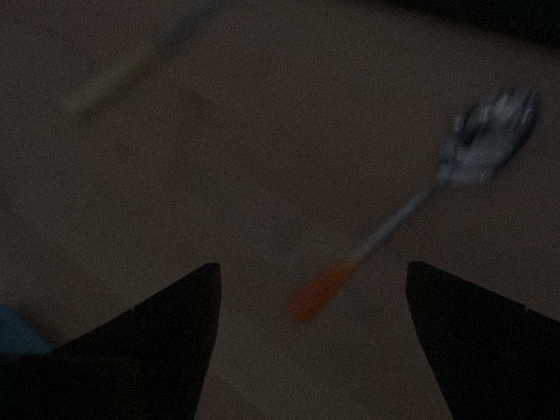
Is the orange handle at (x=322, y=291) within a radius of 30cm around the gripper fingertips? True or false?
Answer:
true
